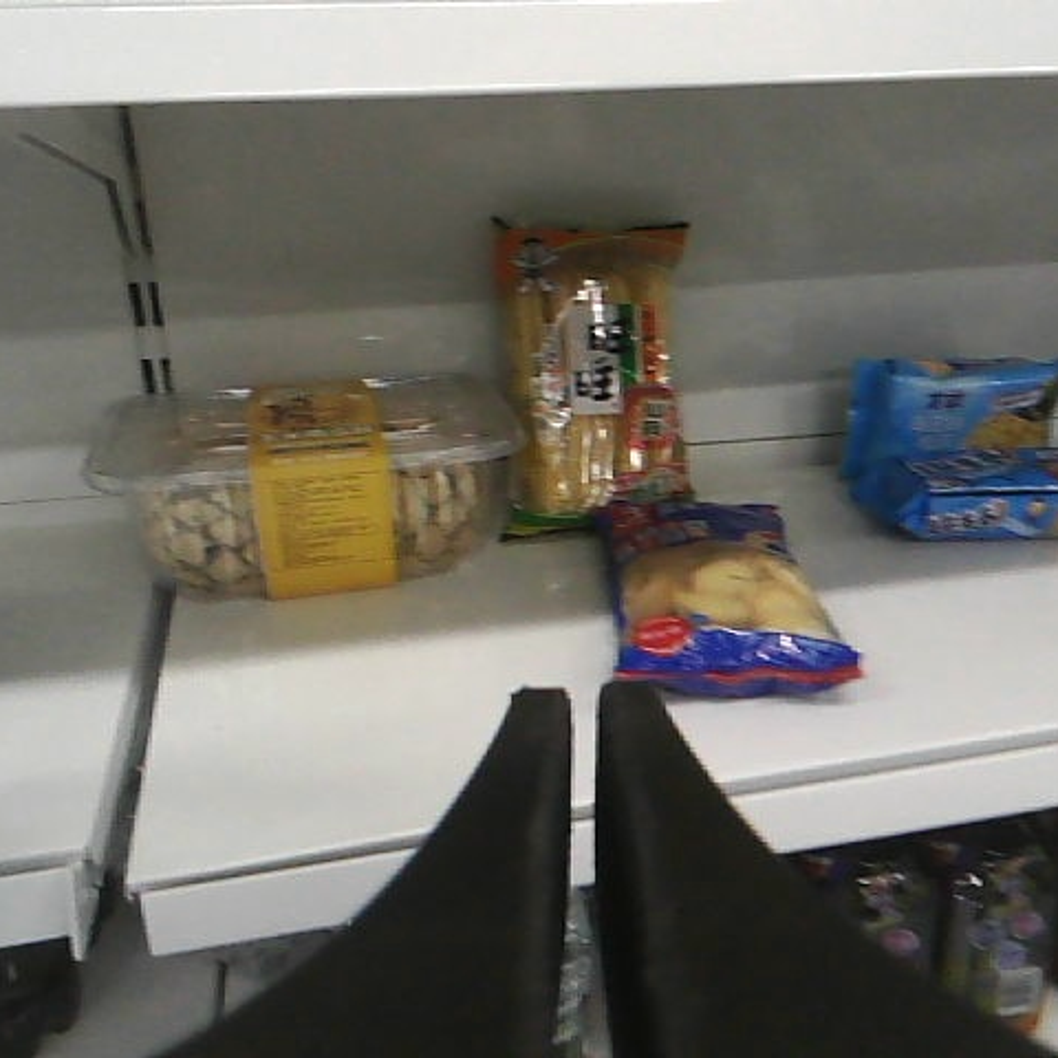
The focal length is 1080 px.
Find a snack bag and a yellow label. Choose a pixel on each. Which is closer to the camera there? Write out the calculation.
Snack bag: at (585, 296), depth ≈ 69.8 cm
Yellow label: at (320, 468), depth ≈ 58.9 cm
Comparison: 58.9 < 69.8
Closer to the camera: yellow label
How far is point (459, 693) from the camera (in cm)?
53.5
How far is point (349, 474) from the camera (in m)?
0.593
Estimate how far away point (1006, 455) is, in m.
0.723
